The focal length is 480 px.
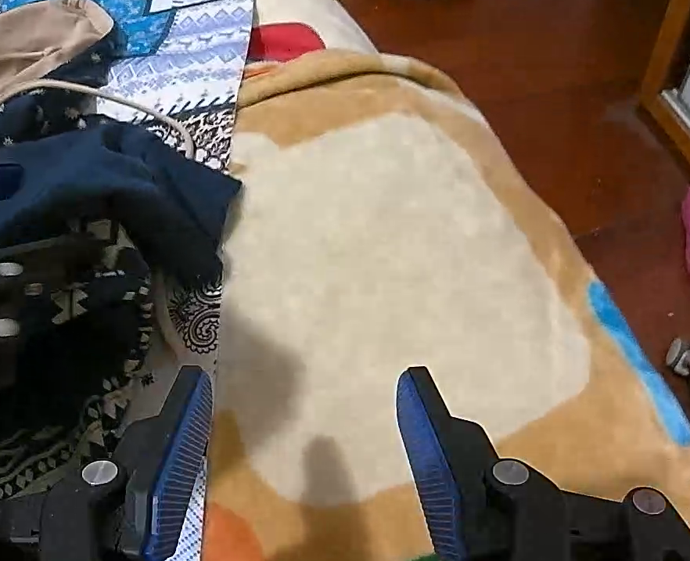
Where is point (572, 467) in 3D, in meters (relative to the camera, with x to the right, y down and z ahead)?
(0.089, 0.072, 0.163)

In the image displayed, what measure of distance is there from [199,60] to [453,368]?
298 millimetres

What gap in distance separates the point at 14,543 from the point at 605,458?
0.196 m

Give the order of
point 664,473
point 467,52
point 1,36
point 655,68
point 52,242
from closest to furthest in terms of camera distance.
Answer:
point 52,242 < point 664,473 < point 1,36 < point 655,68 < point 467,52

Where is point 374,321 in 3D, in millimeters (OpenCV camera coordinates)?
(13, 18, 204)

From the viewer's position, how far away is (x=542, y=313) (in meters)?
0.212

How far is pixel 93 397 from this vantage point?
0.180 meters

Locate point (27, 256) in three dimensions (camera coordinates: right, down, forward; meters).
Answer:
(-0.105, -0.007, 0.135)

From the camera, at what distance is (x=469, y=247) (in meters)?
0.227

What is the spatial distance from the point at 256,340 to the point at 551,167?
0.850m

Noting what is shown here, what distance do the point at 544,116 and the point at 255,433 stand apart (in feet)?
3.254

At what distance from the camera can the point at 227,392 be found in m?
0.192

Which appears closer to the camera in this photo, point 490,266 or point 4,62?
point 490,266

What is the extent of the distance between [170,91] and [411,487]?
29.1cm

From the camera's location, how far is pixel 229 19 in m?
0.398

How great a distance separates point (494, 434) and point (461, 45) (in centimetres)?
113.5

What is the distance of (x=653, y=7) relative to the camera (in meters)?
1.168

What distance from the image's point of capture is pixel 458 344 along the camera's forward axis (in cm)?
19.8

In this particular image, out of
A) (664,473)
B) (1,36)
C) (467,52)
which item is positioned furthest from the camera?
(467,52)

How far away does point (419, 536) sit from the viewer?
0.149 metres

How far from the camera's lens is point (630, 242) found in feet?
2.567

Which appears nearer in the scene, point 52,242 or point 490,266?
point 52,242

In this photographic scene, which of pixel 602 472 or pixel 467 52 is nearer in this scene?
pixel 602 472
